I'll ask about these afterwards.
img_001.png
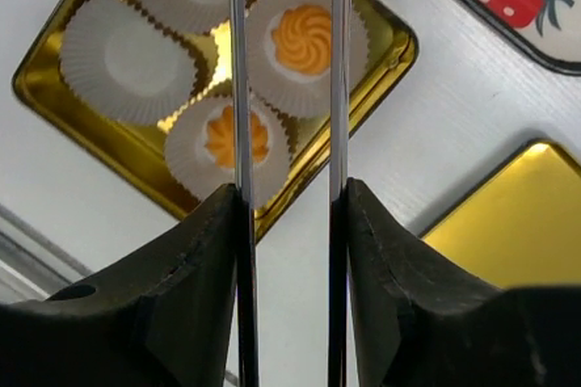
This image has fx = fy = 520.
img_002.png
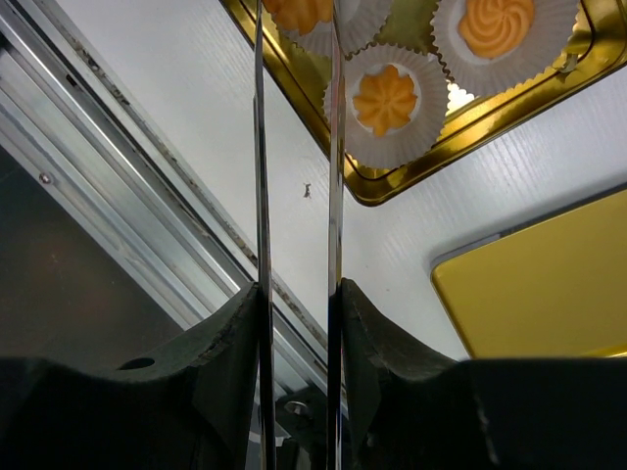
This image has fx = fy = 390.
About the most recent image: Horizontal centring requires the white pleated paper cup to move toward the left.
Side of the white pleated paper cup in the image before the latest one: left.
